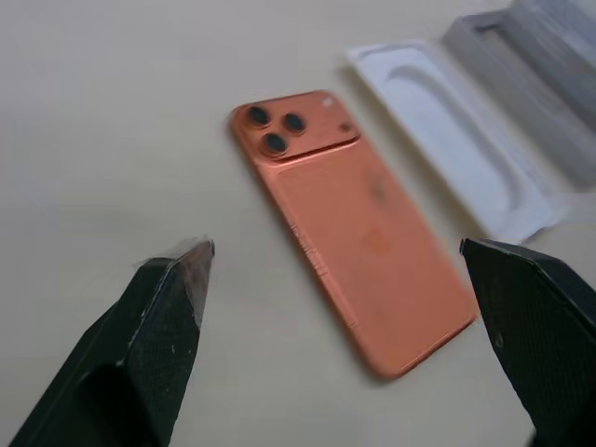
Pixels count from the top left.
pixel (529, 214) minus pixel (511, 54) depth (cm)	-7
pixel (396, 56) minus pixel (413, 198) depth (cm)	5
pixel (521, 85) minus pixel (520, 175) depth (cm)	5
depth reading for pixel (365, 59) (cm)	25
